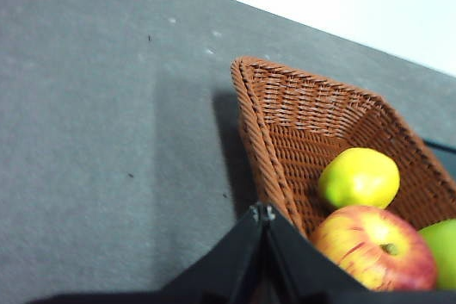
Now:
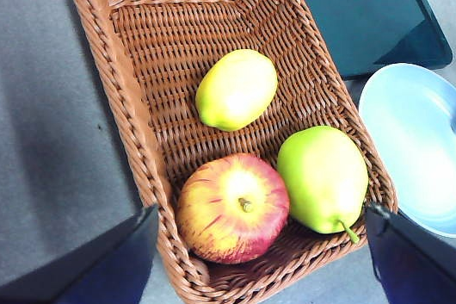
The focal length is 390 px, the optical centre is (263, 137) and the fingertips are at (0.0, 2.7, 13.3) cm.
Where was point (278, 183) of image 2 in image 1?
[423, 238]
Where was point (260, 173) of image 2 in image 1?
[400, 224]
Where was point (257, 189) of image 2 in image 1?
[400, 237]
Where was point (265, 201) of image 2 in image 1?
[411, 248]
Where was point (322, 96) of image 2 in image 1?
[445, 210]
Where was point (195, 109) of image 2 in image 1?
[315, 198]
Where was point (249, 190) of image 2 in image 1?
[389, 239]
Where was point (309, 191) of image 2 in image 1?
out of view
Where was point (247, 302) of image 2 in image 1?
out of view
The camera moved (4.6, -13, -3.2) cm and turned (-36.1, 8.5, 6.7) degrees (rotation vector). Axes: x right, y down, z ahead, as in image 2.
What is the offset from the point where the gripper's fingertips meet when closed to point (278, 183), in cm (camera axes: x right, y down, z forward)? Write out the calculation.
In image 1: (423, 238)
Lens distortion: small
Corrected for the turn = (423, 238) rotated by (36.1, -8.5, -6.7) degrees = (360, -33)
Parallax in y = -33 - 183 = -216 px
Pixels from centre = -33 - 137 = -170 px
Depth = (focal length * move down - pixels from centre * move ahead) / parallax = (390 * (-13) - (-170) * (-3.2)) / (-216) = (-5070 - 544) / (-216) = -5614 / (-216) = 26.0 cm
Right of the camera = (x - centre x) * depth / focal length = (278 - 263) * 26.0 / 390 = 1.0 cm
Down from the camera = (y - centre y) * depth / focal length = (183 - 137) * 26.0 / 390 = 3.1 cm
Offset = (right, down, depth) - fingertips = (1.0, 3.1, 26.0) - (0.0, 2.7, 13.3) = (1.0, 0.4, 12.7) cm
Between the fingers? no
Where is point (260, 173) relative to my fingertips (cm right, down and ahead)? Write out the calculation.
In image 1: (400, 224)
Lens distortion: small
Corrected for the turn = (400, 224) rotated by (36.1, -8.5, -6.7) degrees = (338, -46)
Parallax in y = -46 - 173 = -219 px
Pixels from centre = -46 - 137 = -183 px
Depth = (focal length * move down - pixels from centre * move ahead) / parallax = (390 * (-13) - (-183) * (-3.2)) / (-219) = (-5070 - 585.6) / (-219) = -5655.6 / (-219) = 25.8 cm
Right of the camera = (x - centre x) * depth / focal length = (260 - 263) * 25.8 / 390 = -0.2 cm
Down from the camera = (y - centre y) * depth / focal length = (173 - 137) * 25.8 / 390 = 2.4 cm
Offset = (right, down, depth) - fingertips = (-0.2, 2.4, 25.8) - (0.0, 2.7, 13.3) = (-0.2, -0.3, 12.5) cm
Between the fingers? no
